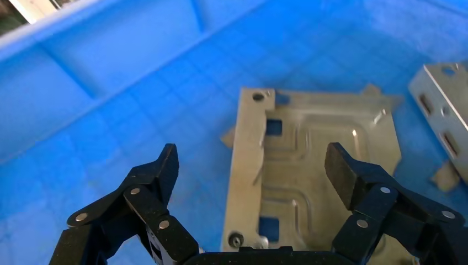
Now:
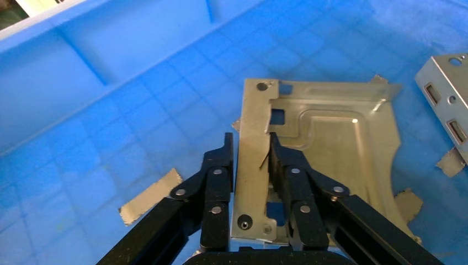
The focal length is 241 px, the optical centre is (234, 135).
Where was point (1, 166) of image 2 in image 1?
out of view
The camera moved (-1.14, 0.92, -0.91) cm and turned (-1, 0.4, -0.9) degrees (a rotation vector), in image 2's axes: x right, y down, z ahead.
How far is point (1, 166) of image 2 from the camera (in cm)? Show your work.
Same point in image 1: out of view, so can't triangulate
Depth by eye ~ 25.3 cm
